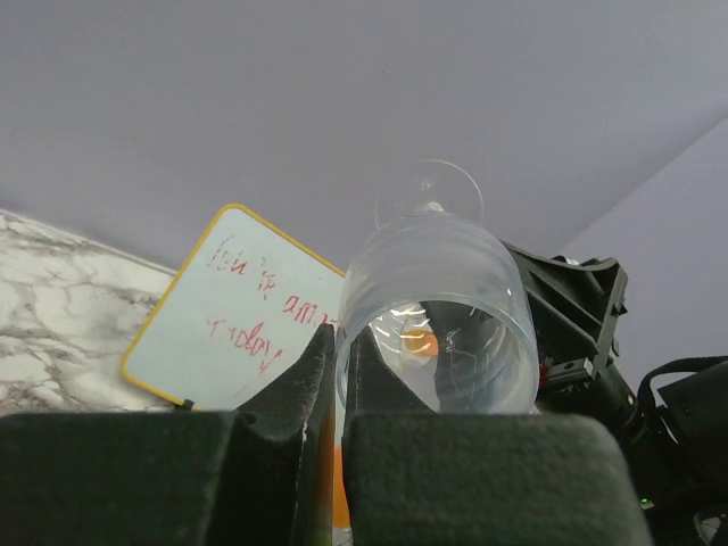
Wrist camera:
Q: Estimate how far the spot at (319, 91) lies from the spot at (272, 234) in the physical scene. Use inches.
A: 9
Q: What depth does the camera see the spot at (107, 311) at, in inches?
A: 26
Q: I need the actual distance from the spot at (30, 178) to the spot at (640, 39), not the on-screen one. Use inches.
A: 37
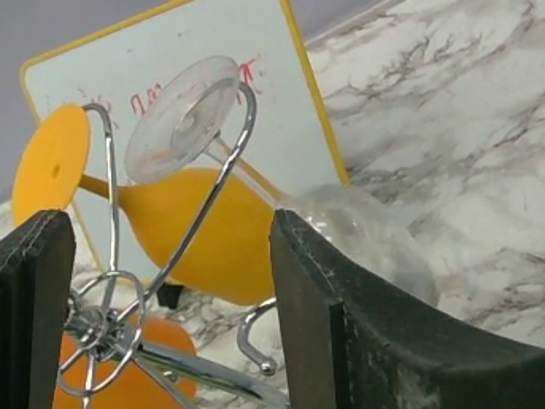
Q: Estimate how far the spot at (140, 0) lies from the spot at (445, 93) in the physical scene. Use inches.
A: 14
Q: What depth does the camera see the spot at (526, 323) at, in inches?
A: 20
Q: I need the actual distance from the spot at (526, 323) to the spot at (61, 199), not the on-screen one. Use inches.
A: 14
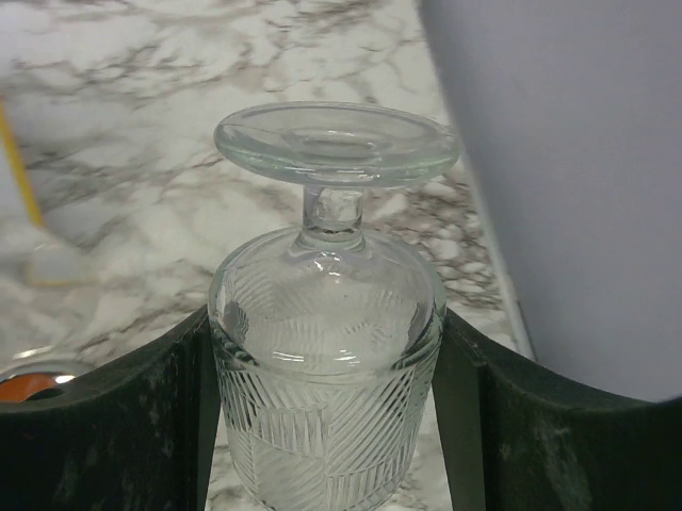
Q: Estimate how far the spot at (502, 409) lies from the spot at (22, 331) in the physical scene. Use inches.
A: 17
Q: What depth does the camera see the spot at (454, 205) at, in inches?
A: 18
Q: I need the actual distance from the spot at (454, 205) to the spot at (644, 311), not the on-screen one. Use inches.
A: 8
